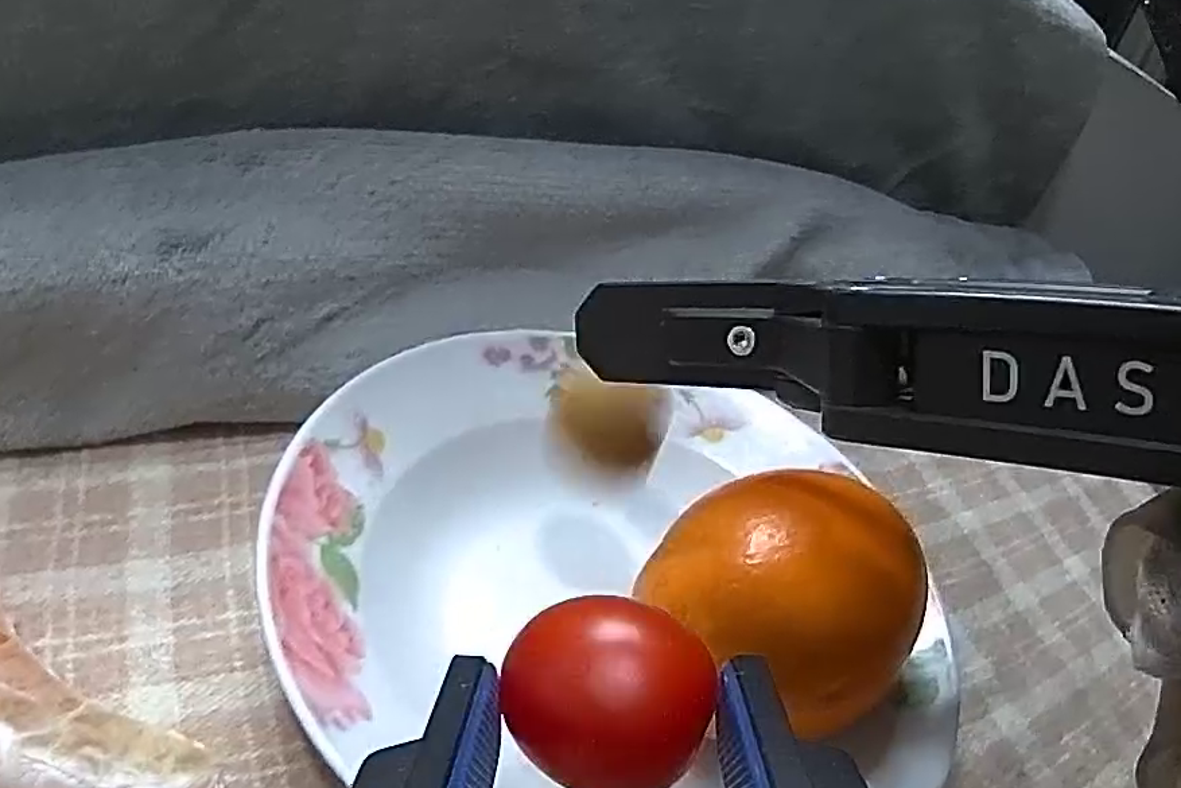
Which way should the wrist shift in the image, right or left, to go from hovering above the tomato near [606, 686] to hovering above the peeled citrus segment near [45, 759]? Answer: Left.
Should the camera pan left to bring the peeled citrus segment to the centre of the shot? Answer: Yes.
